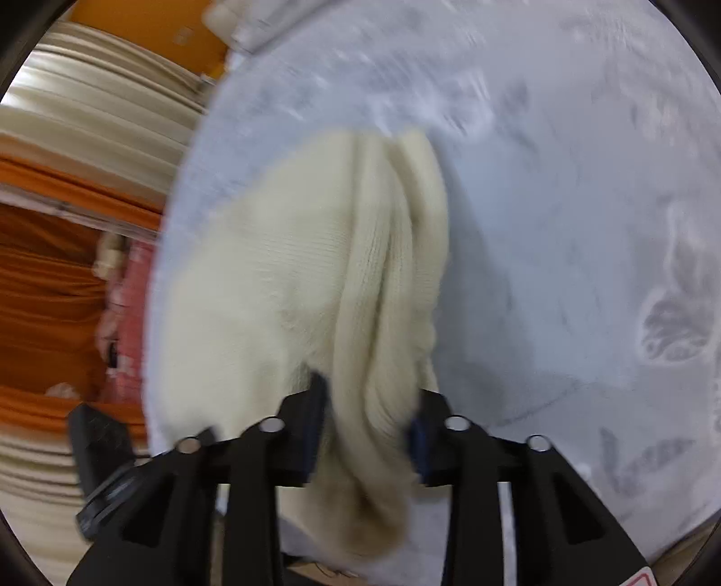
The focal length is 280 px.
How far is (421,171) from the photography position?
0.457ft

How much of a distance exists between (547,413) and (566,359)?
29 millimetres

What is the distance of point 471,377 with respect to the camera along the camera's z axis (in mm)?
138

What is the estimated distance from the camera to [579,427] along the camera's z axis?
99 millimetres

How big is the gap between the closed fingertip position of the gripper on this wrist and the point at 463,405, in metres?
0.058

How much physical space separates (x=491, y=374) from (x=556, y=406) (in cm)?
4.1

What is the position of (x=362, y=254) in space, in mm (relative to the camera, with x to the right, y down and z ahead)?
(0, -21, 115)

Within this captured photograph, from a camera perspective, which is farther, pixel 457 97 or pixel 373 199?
pixel 457 97

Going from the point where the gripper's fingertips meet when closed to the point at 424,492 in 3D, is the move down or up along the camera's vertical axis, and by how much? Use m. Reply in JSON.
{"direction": "down", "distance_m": 0.075}

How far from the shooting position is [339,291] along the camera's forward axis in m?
0.119

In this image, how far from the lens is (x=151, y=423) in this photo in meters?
0.435

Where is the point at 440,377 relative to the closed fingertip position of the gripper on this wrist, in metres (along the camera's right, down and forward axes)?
(0.043, 0.004, 0.019)

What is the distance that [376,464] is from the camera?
0.098 m

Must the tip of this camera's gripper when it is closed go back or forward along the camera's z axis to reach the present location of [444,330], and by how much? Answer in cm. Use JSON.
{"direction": "forward", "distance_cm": 2.3}

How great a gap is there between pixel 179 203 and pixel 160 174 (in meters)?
1.018

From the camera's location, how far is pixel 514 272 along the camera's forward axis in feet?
0.441

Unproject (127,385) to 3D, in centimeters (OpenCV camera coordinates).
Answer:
(-111.3, 38.8, 93.5)

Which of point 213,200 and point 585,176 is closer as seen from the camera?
point 585,176

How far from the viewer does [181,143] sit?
122.5 cm

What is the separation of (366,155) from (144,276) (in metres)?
1.454

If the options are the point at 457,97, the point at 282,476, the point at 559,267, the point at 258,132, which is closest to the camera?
the point at 282,476

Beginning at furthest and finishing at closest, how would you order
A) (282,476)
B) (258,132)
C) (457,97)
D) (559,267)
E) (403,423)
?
1. (258,132)
2. (457,97)
3. (559,267)
4. (403,423)
5. (282,476)

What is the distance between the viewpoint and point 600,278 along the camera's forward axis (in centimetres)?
10.7

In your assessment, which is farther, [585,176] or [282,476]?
[585,176]

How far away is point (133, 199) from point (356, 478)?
58.49 inches

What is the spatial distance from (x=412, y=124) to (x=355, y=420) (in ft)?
0.722

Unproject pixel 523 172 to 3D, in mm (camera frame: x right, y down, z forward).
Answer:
(100, -81, 139)
